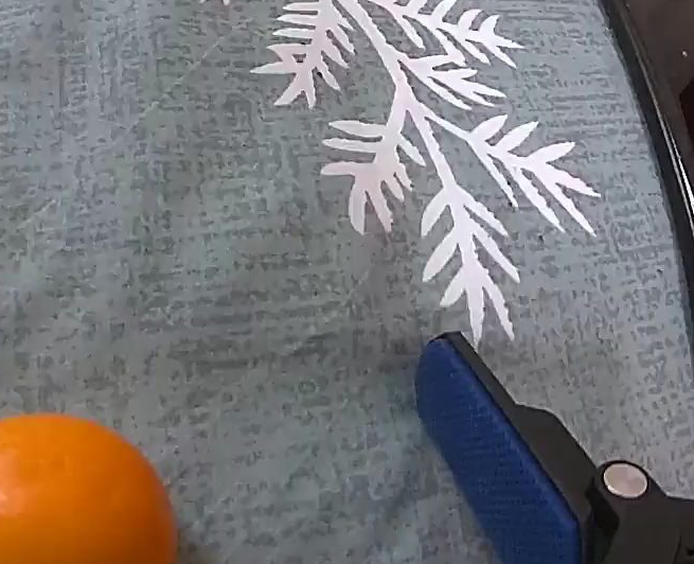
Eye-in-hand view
1. What is the depth separation between the surface at 157,70 and the surface at 581,100, the farther of the two, in millimetres? Use a full sentence.
The surface at 581,100 is farther from the camera than the surface at 157,70 by 30 mm.
2. Tell me how far into the scene the surface at 472,356 sits, measured from the camera. Report lengths in millimetres. Tell me briefly.
The depth at the surface at 472,356 is 109 mm.
3. Check whether the distance from the camera to the surface at 70,24 exceeds 56 mm.
Yes.
4. Tell me how far into the scene the surface at 235,97 sits, measured from the camera. Report lengths in millimetres. Tell me briefly.
The surface at 235,97 is at a depth of 136 mm.
5. Could you estimate how far the surface at 358,219 is from the camera, in millimetres? Tell me briefly.
The surface at 358,219 is at a depth of 131 mm.
6. how far apart the surface at 157,70 and the surface at 235,97
Report lengths in millimetres. Use a full sentence.
Between the surface at 157,70 and the surface at 235,97, the distance is 19 mm.
7. Check whether the distance from the camera to the surface at 218,192 exceeds 80 mm.
Yes.
